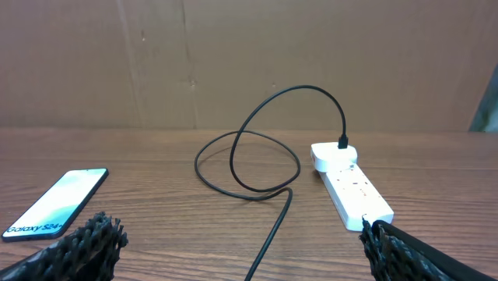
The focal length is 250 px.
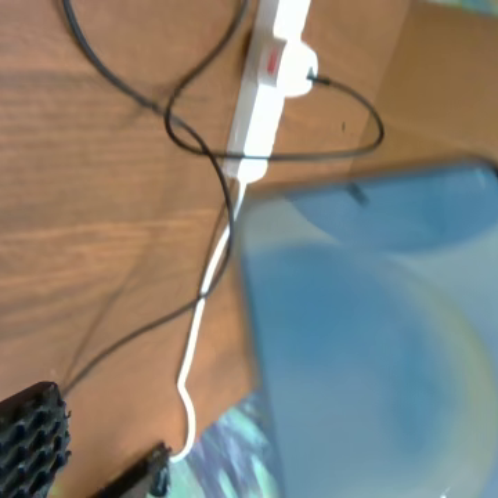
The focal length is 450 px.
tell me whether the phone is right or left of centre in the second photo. right
